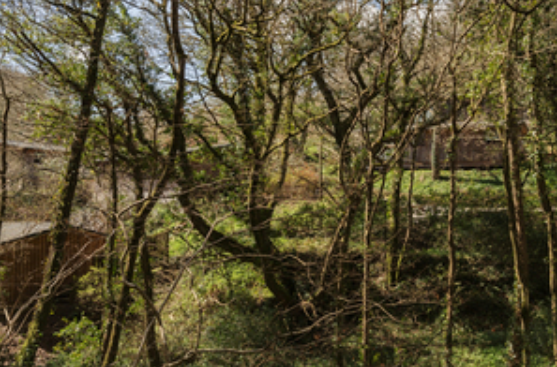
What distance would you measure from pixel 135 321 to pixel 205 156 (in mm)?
4946

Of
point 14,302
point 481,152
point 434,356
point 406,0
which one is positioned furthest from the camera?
point 481,152

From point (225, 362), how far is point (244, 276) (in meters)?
2.78

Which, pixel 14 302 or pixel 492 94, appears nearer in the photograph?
pixel 492 94

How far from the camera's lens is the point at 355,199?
7288 millimetres

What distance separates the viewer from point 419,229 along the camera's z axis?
54.0ft

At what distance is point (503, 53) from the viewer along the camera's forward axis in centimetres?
643

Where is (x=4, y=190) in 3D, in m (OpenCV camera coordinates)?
(-4.09, 0.10, 10.20)

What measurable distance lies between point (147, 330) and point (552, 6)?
8.11 meters

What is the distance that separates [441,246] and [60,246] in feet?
37.8

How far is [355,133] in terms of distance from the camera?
16.6 m

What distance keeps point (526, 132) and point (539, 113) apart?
63.2 inches

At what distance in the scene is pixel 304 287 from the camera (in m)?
14.7

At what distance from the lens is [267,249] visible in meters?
12.2

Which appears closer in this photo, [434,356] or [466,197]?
[434,356]

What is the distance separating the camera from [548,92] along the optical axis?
9.39 meters

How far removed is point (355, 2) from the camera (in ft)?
35.6

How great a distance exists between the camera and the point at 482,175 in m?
23.2

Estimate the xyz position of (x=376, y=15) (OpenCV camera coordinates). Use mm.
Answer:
(1915, -3202, 10953)

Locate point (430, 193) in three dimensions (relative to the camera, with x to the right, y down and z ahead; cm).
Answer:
(553, 37, 2024)

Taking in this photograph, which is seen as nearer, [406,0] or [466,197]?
[406,0]

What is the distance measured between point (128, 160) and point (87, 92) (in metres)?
0.96

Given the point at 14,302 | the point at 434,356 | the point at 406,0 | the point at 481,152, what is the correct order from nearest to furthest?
the point at 406,0, the point at 434,356, the point at 14,302, the point at 481,152
